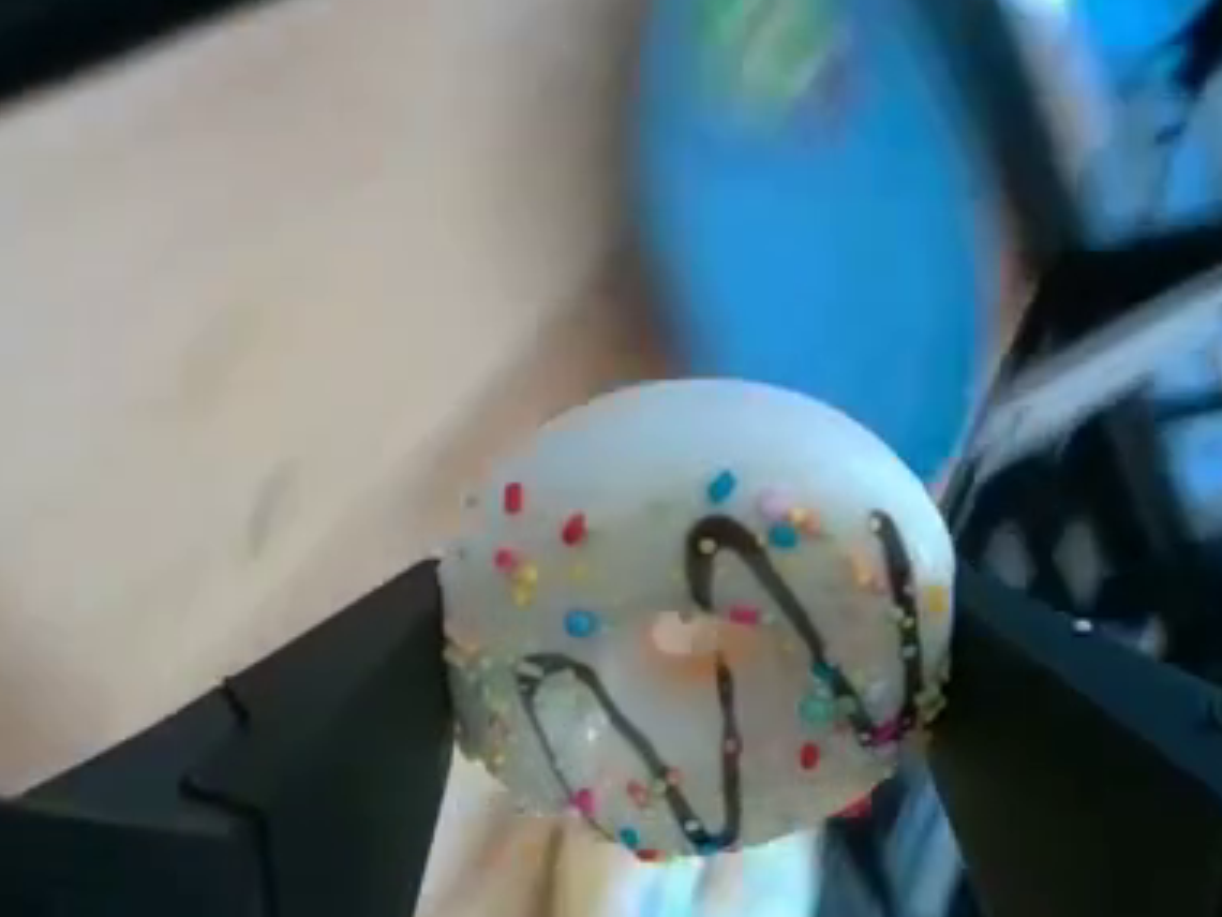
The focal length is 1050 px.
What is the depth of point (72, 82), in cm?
18.4
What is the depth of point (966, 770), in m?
0.091
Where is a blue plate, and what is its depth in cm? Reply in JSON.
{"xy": [815, 178], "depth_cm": 35.8}
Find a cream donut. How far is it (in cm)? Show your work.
Position in the image: (699, 561)
Endpoints: (449, 637), (946, 597)
Size in the image = √((946 - 449)² + (637 - 597)²) = 499 px
True size ≈ 4.3 cm
Distance from the camera = focal length × true size / size in the image = 1050 × 4.3 / 499 = 9.0 cm
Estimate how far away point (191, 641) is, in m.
0.192
